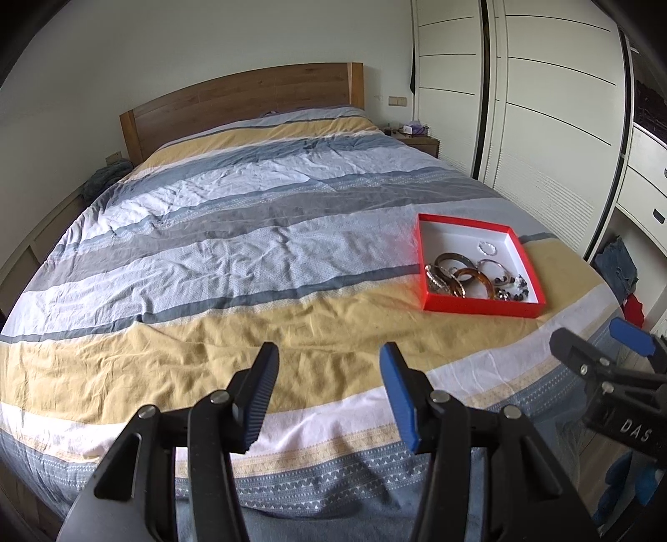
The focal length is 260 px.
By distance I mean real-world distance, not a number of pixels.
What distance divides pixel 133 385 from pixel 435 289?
0.45m

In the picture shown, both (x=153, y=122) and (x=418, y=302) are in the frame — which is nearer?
(x=418, y=302)

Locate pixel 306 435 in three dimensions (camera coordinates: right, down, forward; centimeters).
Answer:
(-2.3, 14.9, 21.2)

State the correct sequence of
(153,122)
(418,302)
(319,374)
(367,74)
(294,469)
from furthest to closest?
(367,74) → (153,122) → (418,302) → (319,374) → (294,469)

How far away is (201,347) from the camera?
0.29 m

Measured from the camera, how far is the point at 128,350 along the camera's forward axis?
0.943 ft

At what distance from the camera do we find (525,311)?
29.5cm

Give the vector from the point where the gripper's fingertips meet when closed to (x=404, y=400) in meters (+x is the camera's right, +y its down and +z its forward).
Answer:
(0.025, 0.005, -0.054)

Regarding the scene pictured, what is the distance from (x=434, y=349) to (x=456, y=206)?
0.40 metres

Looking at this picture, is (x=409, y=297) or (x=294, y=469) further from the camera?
(x=409, y=297)

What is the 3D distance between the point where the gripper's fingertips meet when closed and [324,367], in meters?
0.16

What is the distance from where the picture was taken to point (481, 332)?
29.2cm

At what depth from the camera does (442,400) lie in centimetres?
7.2

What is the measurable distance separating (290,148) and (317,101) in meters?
0.86

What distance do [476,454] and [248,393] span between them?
0.869 ft

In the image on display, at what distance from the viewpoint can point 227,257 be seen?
44.2 cm

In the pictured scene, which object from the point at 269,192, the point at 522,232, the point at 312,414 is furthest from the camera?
the point at 269,192

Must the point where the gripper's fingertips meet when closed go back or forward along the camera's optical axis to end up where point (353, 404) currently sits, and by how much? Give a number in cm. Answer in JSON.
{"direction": "forward", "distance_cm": 11.4}

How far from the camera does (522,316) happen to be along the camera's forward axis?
30.1 centimetres

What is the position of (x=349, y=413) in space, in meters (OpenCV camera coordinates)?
(0.019, 0.131, 0.227)

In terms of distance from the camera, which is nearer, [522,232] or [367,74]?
[522,232]

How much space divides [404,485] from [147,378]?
326 millimetres

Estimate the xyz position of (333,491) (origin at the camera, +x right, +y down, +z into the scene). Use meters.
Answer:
(0.003, 0.186, 0.168)

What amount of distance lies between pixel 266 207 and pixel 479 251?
478 millimetres

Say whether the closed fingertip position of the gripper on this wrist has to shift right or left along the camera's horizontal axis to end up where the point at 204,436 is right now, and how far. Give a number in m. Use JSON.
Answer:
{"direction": "left", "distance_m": 0.035}

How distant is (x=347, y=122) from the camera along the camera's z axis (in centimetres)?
133.4

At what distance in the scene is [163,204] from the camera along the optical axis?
0.69m
